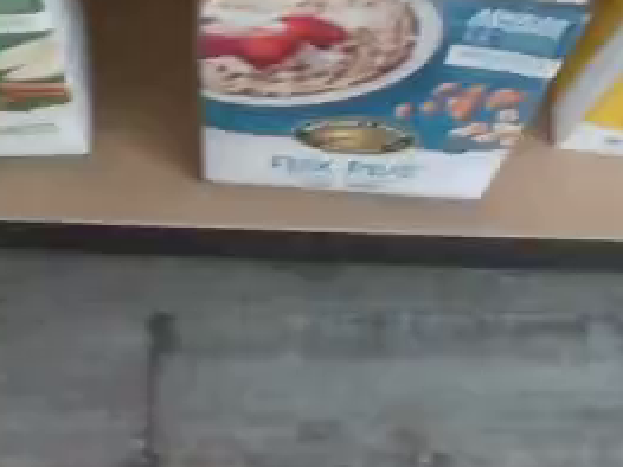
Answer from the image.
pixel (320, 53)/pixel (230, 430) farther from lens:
Pixel (230, 430).
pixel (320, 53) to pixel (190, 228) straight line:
168 mm.
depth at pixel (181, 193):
651 mm.
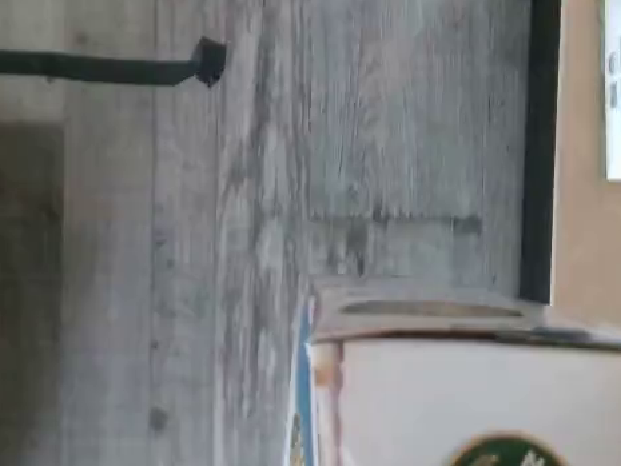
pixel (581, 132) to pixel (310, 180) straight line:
194 mm.
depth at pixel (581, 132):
532 mm.
